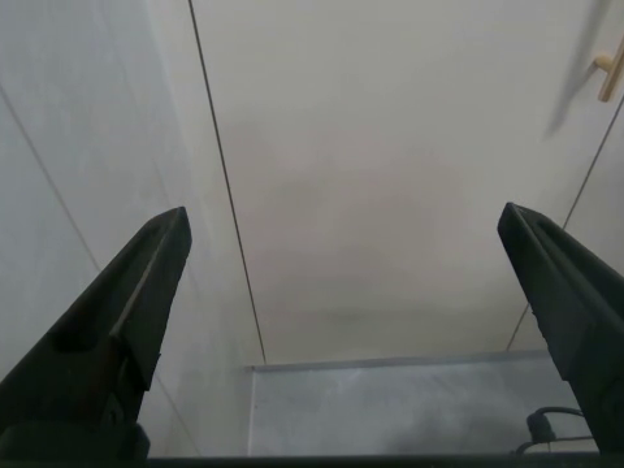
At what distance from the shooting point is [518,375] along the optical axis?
0.748 m

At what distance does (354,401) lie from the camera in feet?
2.312

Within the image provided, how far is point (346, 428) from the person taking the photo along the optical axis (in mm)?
674

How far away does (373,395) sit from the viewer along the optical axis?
2.333ft

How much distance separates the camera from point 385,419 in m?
0.686

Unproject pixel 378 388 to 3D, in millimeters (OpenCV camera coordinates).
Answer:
(114, 263, 720)

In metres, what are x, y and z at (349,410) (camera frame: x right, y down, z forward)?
(0.061, 0.290, 0.695)

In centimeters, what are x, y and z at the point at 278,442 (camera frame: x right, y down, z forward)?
(-5.2, 32.5, 65.6)

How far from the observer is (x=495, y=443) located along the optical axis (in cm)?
66.9

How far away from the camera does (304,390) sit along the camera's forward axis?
0.714 meters

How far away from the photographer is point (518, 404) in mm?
711

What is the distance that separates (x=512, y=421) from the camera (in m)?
0.690
